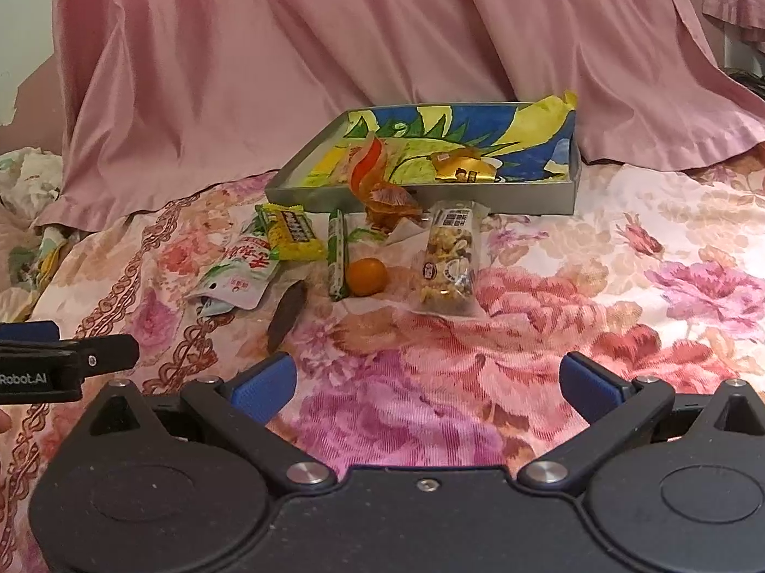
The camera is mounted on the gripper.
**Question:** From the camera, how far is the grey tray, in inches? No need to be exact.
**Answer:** ~16 in

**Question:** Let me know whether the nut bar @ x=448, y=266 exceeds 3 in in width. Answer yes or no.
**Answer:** No

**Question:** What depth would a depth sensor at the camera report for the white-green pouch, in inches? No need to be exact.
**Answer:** ~14 in

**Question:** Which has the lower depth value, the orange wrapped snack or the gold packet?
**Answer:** The orange wrapped snack

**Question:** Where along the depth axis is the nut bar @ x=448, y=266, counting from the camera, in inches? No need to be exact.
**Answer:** ~12 in

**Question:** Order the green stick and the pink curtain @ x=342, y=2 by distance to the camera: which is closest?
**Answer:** The green stick

